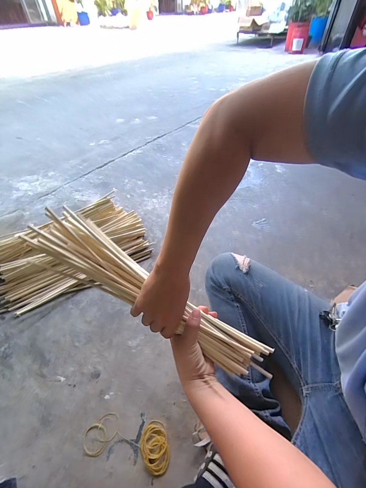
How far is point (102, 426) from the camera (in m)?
0.478
